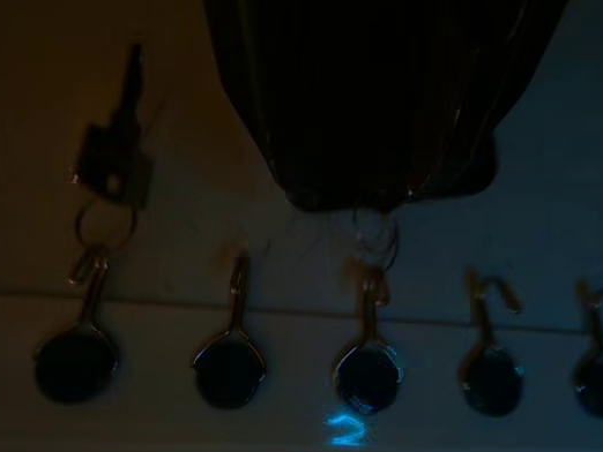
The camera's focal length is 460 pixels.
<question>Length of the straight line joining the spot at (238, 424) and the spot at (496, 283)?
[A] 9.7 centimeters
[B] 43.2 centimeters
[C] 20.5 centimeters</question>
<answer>A</answer>
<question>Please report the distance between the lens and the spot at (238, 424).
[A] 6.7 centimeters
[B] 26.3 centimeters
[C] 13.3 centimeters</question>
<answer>C</answer>
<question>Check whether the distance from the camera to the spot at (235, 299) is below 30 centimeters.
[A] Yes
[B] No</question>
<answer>A</answer>
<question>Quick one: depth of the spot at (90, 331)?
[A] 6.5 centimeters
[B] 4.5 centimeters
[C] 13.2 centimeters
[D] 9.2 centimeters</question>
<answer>C</answer>
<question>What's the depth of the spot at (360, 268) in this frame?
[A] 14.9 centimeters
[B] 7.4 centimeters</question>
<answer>A</answer>
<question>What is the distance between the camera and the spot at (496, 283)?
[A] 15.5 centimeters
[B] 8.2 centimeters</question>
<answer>A</answer>
